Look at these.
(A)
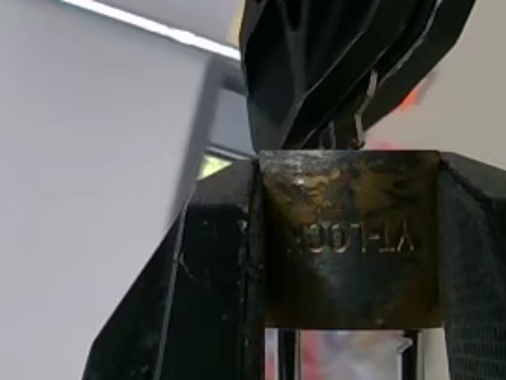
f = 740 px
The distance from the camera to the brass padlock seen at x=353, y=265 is 9.4 centimetres.
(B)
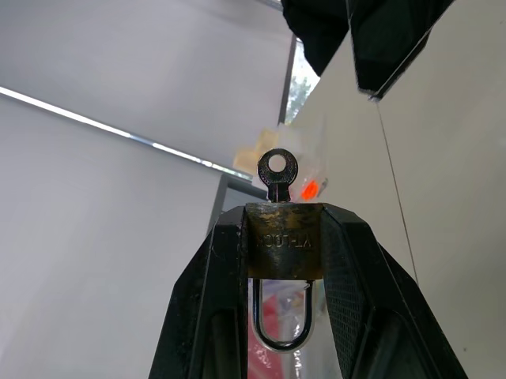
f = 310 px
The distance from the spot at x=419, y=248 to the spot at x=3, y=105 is 108.8 centimetres.
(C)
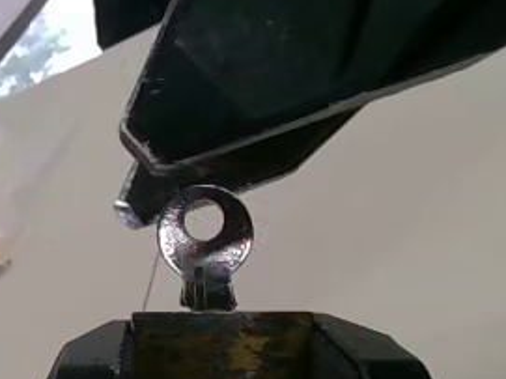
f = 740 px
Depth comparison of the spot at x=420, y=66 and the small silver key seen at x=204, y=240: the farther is the small silver key seen at x=204, y=240.
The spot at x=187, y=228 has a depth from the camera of 11.0 centimetres.
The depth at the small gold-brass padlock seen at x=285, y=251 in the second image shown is 9.4 centimetres.
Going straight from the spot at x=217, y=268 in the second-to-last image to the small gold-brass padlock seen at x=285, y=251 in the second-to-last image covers 3.3 centimetres.
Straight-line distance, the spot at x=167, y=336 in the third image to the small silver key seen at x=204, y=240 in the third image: 2.1 centimetres.
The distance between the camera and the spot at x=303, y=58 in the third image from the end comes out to 9.6 centimetres.
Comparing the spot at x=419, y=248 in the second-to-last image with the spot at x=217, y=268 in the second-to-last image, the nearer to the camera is the spot at x=217, y=268 in the second-to-last image.
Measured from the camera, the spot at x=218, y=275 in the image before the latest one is 6.4 centimetres away.
